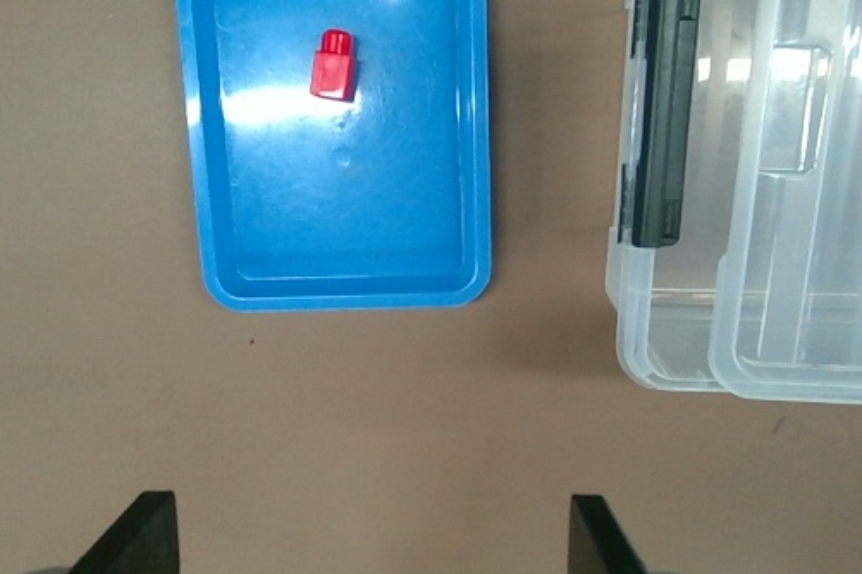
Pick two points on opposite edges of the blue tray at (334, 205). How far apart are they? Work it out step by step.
Real size ≈ 26.2 cm
Edge pixels: (188, 122), (487, 107)
Size in pixels = √((487 - 188)² + (122 - 107)²) = 299 px
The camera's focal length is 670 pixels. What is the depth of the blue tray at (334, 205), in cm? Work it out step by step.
Distance from the camera = focal length × real size / size in pixels = 670 × 26.2 / 299 = 58.7 cm
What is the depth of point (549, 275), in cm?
62.7
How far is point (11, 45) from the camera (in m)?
0.607
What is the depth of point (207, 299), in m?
0.647
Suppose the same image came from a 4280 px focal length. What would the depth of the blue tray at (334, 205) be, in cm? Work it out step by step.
Distance from the camera = focal length × real size / size in pixels = 4280 × 26.2 / 299 = 375.0 cm
